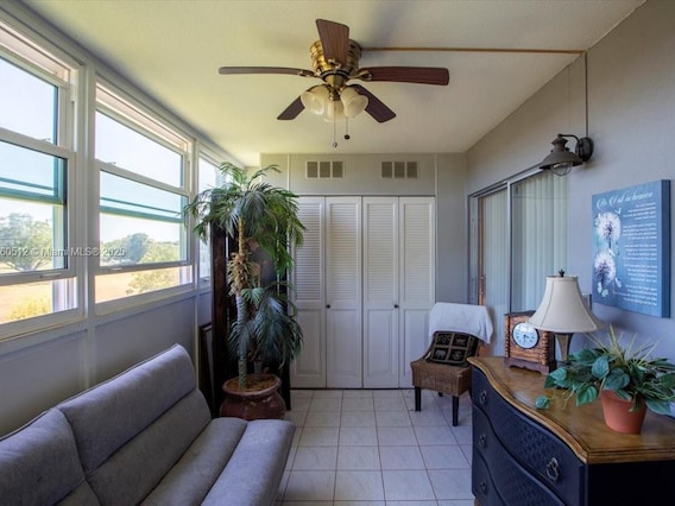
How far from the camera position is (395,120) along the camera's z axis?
262cm

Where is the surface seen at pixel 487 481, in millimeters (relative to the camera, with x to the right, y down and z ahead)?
(772, 1167, 1604)

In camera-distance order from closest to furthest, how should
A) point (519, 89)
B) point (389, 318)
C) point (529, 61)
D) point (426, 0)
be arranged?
1. point (426, 0)
2. point (529, 61)
3. point (519, 89)
4. point (389, 318)

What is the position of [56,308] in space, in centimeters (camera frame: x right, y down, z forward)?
(-139, 27, 168)

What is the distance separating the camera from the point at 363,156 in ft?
11.8

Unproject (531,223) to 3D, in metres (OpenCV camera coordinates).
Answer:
(1.43, -0.21, 2.28)

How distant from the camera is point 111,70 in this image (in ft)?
6.50

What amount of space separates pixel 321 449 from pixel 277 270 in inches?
57.2

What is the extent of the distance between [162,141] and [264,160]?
1217 mm

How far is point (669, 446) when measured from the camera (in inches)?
38.6

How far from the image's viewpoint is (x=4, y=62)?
1504 mm

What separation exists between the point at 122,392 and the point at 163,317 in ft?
3.13

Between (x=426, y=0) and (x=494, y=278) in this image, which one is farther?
(x=494, y=278)

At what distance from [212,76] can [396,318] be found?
278 cm

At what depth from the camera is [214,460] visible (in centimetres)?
170

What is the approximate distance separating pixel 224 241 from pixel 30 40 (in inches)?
64.3

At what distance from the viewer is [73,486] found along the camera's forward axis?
4.02 ft

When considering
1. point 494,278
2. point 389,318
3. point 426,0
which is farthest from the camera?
point 389,318

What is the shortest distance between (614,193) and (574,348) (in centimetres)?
88

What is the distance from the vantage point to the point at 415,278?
3565mm

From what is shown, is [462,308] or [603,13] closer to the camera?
[603,13]

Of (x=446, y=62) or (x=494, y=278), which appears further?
(x=494, y=278)

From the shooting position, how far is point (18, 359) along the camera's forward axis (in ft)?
4.78
